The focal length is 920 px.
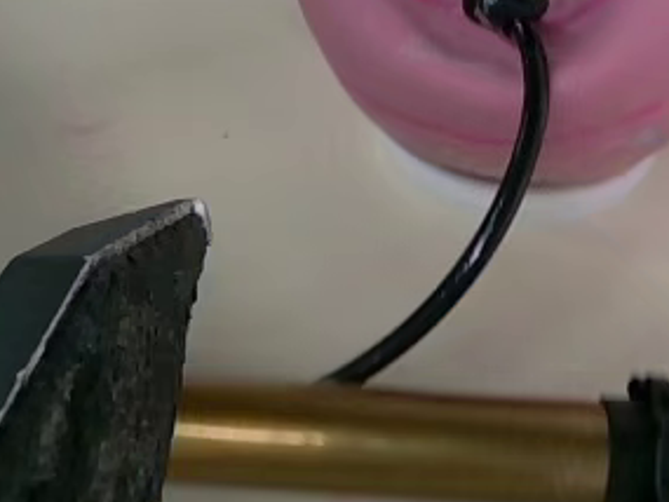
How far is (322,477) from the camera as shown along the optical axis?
248 millimetres

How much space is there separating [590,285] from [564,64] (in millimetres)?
82

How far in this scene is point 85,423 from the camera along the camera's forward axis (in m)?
0.07

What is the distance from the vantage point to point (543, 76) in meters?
0.27

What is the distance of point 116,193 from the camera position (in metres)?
0.37

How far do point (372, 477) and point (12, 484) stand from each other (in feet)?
0.62

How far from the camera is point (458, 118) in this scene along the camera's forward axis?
0.979ft

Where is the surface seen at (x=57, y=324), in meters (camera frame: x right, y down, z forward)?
(-0.020, 0.005, 0.071)

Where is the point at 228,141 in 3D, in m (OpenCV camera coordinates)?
(-0.043, -0.045, 0.388)

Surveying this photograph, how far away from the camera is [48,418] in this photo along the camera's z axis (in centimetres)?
6.9

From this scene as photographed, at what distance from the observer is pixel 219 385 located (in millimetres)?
257

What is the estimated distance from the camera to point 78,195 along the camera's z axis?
368 mm

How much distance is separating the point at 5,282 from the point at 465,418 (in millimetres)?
184

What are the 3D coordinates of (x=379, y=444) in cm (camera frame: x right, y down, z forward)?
(1.2, 5.0, 24.5)

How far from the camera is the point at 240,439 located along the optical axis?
0.25 meters

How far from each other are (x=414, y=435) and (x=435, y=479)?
0.042ft
